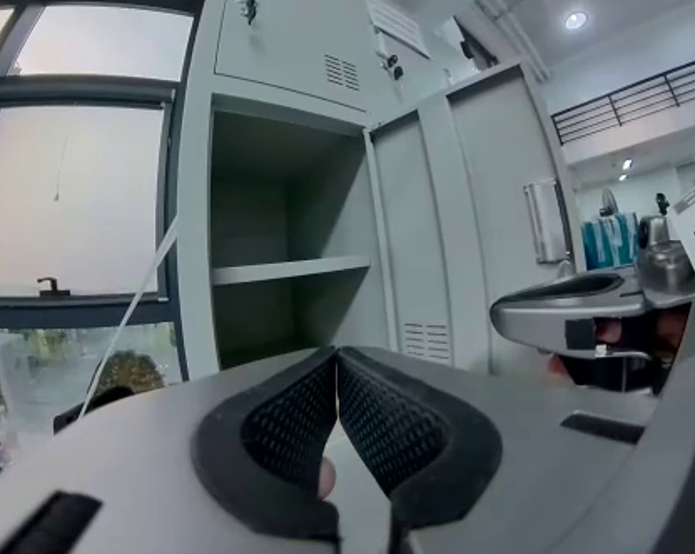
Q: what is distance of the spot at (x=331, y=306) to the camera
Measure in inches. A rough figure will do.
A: Roughly 21 in
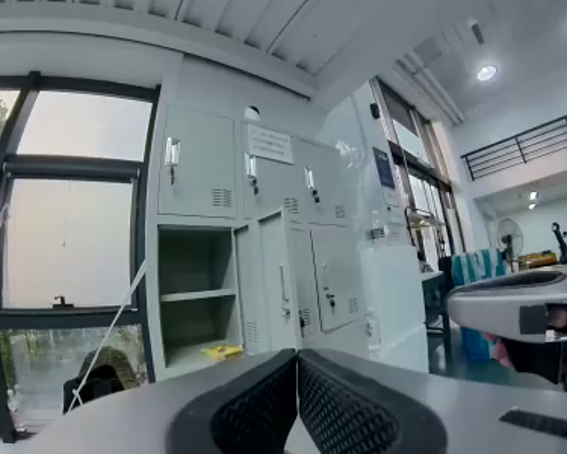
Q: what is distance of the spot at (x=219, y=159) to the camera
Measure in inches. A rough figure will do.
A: Roughly 31 in
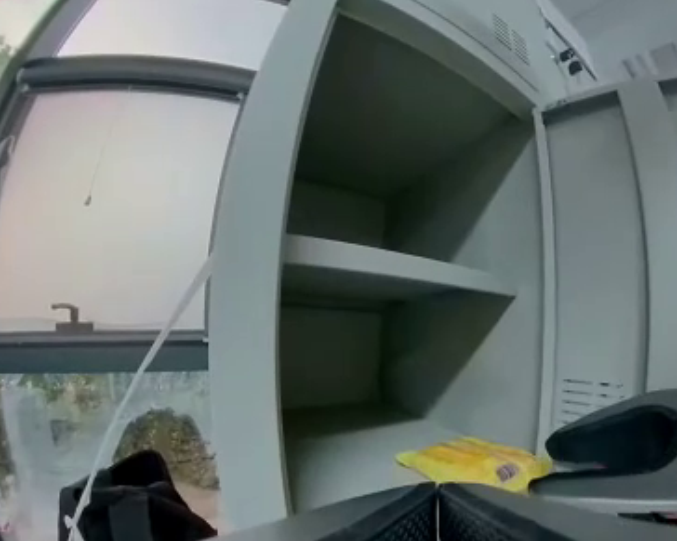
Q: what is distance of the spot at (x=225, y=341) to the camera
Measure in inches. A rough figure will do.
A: Roughly 5 in
